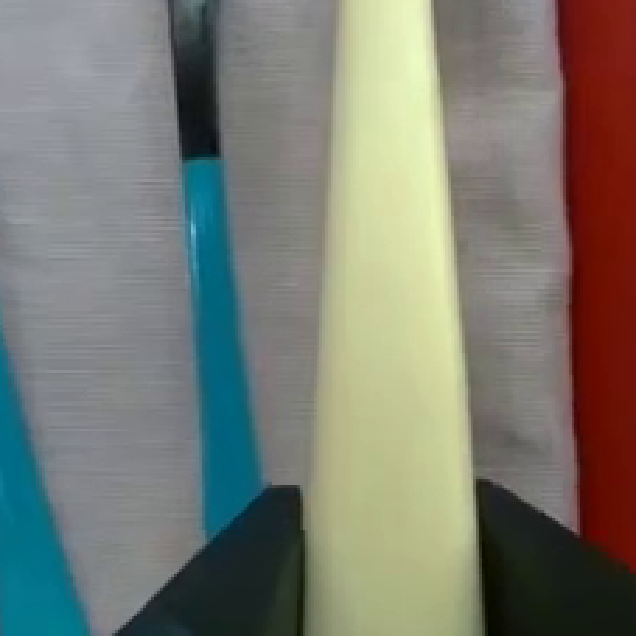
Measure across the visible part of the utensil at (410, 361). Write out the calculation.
Real span ≈ 1.5 cm
Edges: (318, 361), (463, 361)
Apparent span = 463 − 318 = 145 px
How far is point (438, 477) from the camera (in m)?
0.089
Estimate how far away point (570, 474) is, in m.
0.119
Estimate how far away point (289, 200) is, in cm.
12.2
